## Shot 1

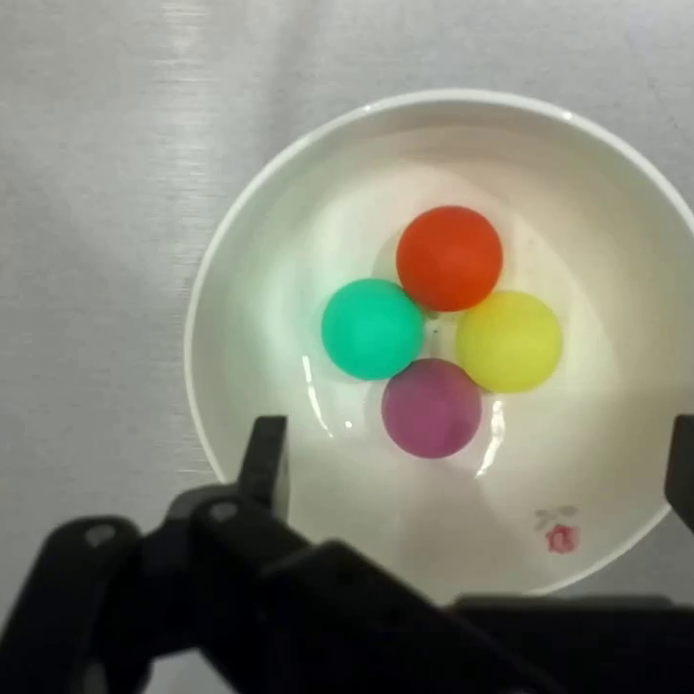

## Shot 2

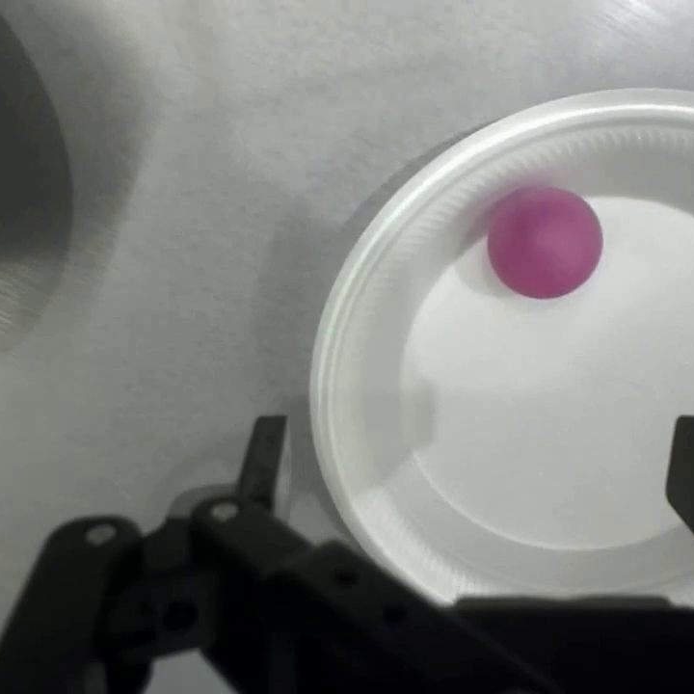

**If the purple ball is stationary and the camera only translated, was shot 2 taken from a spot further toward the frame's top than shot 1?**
No

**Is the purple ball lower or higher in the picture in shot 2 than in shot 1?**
Higher

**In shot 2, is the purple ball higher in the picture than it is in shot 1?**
Yes

